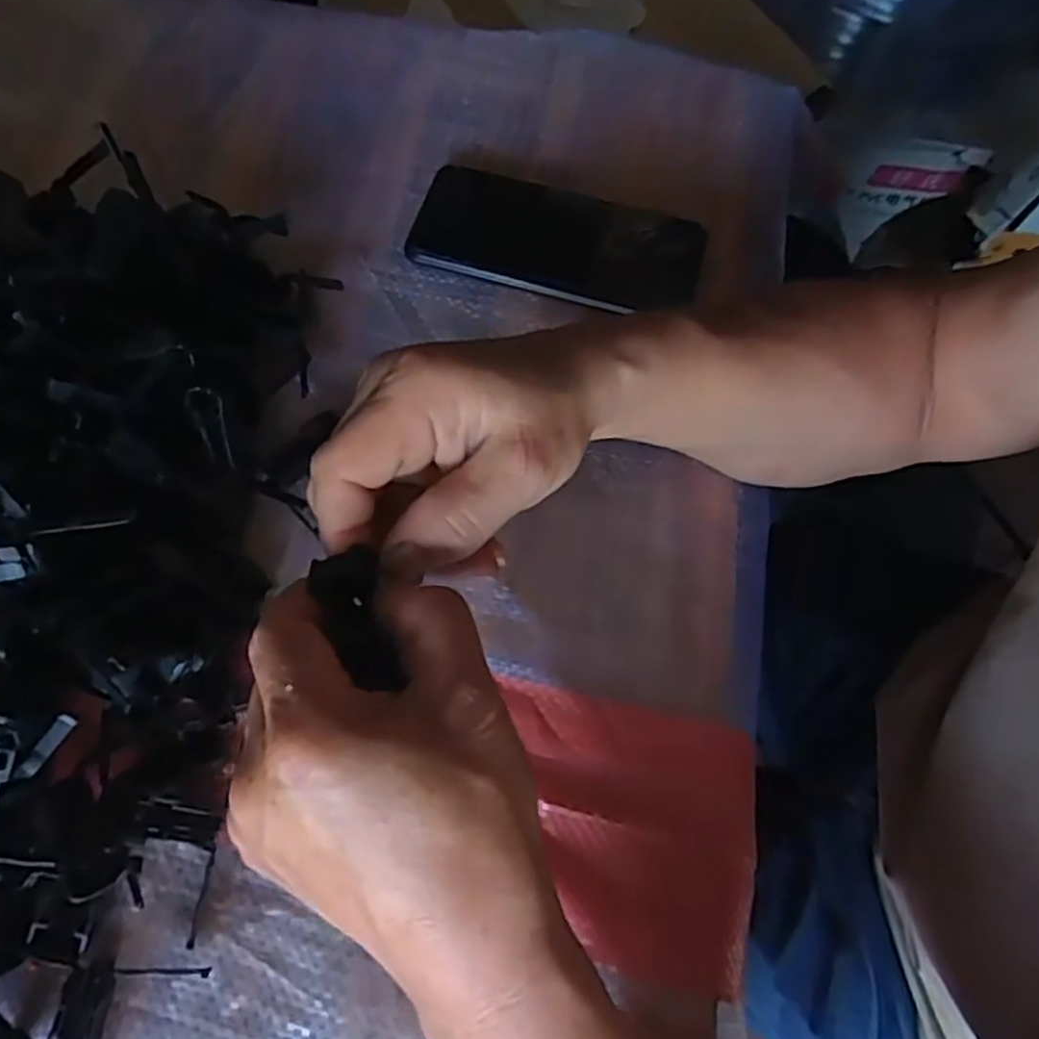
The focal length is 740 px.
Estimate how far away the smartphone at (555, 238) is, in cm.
42.8
